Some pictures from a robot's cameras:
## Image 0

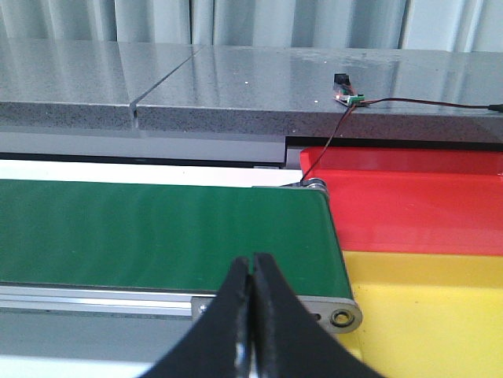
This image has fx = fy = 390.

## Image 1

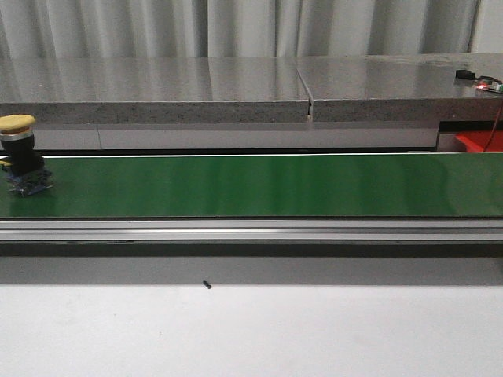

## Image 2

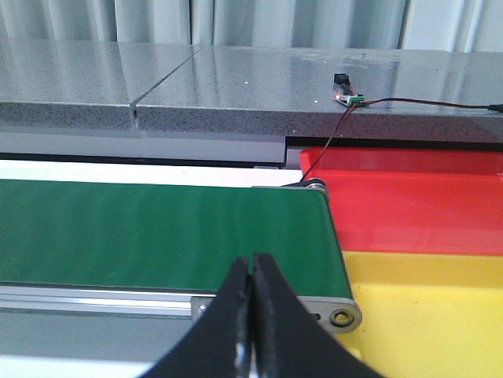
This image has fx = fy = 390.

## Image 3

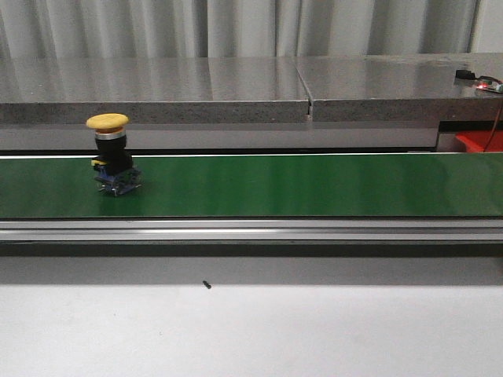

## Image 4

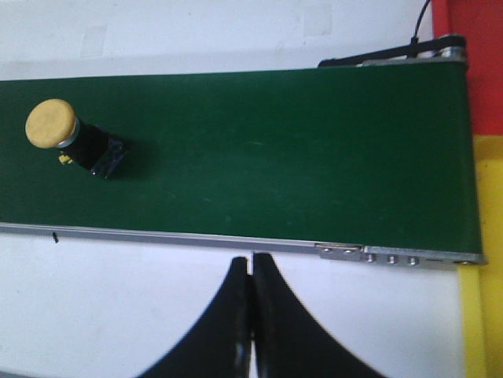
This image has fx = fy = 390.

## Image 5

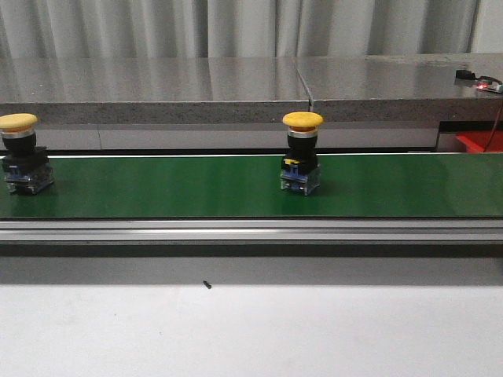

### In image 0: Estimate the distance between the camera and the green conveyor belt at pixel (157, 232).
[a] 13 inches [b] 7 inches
[a]

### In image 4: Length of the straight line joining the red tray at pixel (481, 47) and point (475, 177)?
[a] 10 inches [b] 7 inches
[b]

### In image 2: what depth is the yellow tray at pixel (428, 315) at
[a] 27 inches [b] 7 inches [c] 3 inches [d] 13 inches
[d]

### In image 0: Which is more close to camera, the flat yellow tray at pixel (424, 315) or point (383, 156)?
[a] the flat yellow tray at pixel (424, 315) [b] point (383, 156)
[a]

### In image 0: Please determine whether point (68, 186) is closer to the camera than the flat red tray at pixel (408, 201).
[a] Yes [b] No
[a]

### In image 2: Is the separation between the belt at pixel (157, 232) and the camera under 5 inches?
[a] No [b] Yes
[a]

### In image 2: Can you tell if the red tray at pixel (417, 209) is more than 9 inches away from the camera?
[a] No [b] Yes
[b]

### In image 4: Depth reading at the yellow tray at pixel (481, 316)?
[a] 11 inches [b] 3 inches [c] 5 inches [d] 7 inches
[a]

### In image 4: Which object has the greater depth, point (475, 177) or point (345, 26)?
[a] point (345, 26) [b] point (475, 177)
[a]

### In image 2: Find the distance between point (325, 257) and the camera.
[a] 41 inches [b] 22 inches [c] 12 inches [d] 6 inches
[c]

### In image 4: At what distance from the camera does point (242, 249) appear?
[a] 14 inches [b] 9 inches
[a]

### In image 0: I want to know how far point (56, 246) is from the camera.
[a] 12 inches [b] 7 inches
[a]

